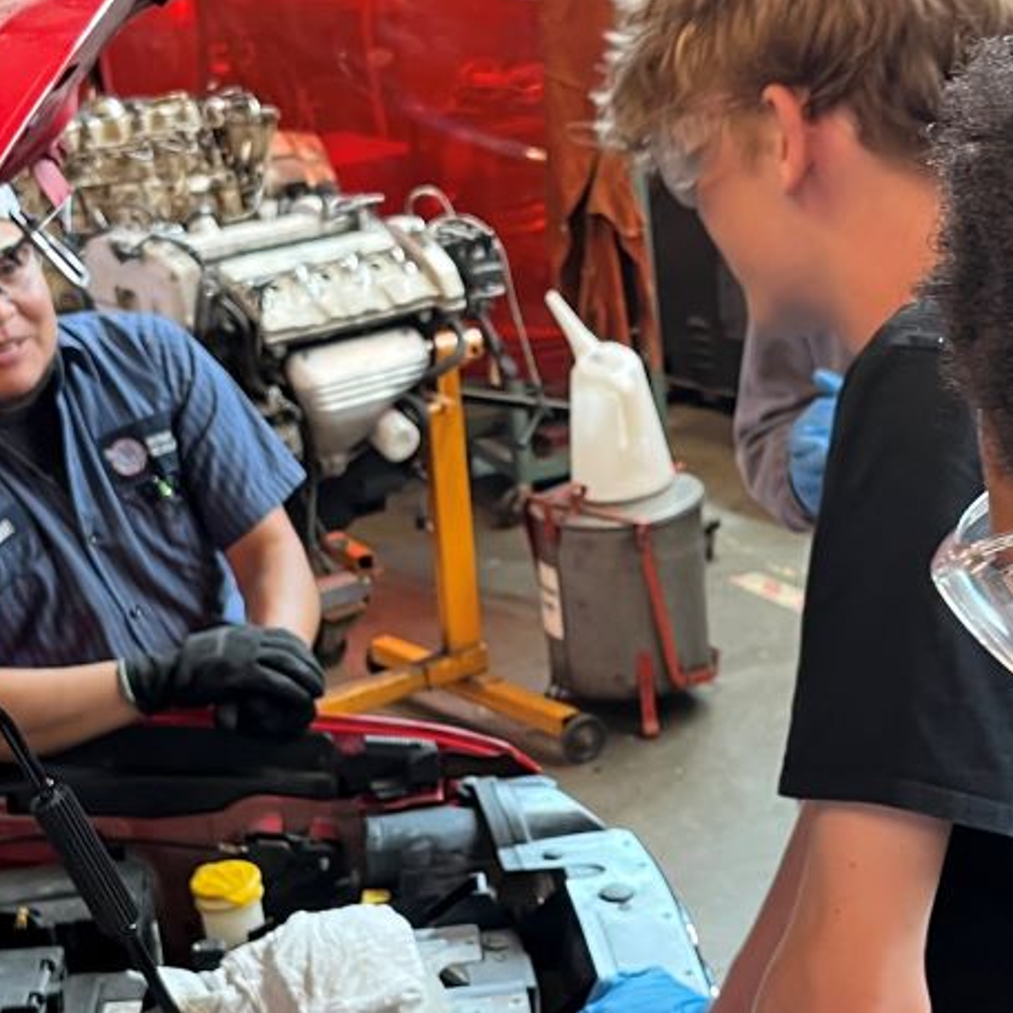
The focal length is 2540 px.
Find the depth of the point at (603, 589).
387.7 cm
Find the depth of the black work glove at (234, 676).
236.5 cm
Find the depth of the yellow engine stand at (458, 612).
416.9 cm
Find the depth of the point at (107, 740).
236.2 cm
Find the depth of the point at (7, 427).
268.4 cm
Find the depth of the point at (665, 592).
389.1 cm
